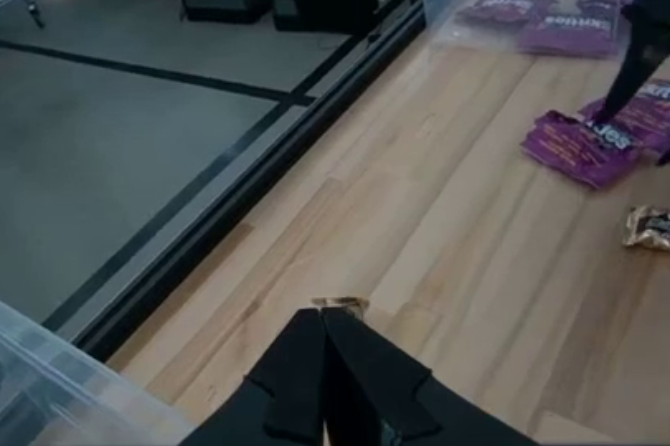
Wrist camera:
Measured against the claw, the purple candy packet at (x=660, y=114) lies right.
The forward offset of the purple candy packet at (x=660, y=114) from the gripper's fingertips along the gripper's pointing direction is 30.8 centimeters.
